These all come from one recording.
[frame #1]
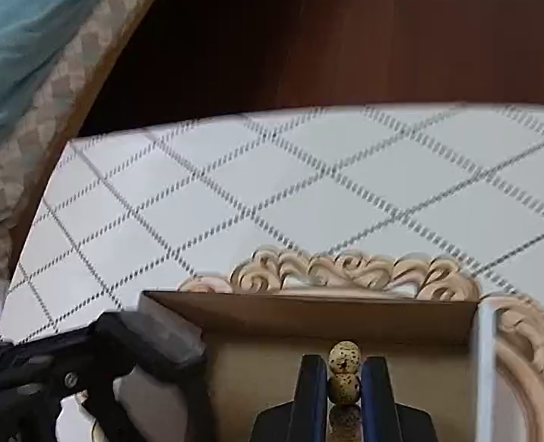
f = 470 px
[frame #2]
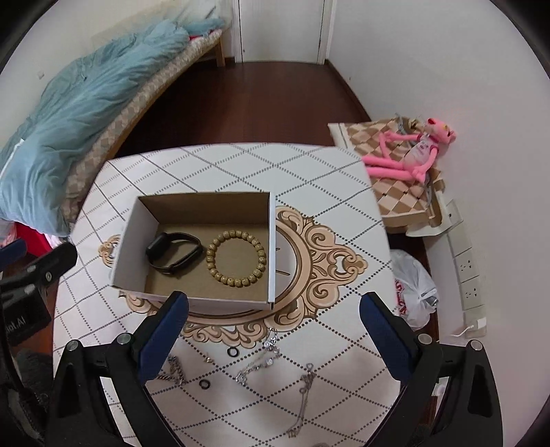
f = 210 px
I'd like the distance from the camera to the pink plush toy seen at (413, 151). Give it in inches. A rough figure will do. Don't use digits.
twenty-three inches

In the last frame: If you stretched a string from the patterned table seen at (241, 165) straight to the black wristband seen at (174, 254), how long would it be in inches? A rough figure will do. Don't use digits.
seven inches

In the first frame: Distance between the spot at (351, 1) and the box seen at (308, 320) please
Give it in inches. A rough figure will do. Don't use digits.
forty-three inches

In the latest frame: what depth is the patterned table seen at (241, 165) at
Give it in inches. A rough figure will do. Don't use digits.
fourteen inches

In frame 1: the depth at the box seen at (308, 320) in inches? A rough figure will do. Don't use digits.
ten inches

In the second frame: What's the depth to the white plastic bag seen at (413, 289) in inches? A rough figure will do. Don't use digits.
twenty inches

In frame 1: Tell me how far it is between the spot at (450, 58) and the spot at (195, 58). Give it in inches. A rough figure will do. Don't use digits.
twenty-six inches

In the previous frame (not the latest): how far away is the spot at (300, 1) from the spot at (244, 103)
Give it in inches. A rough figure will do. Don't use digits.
fifteen inches

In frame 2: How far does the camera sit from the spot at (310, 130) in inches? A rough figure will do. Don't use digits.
forty-three inches

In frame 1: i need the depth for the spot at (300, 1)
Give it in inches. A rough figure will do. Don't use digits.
forty-seven inches

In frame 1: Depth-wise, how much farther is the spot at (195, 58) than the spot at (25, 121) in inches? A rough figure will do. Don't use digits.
twenty-six inches

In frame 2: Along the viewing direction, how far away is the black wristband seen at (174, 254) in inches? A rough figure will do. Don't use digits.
eleven inches

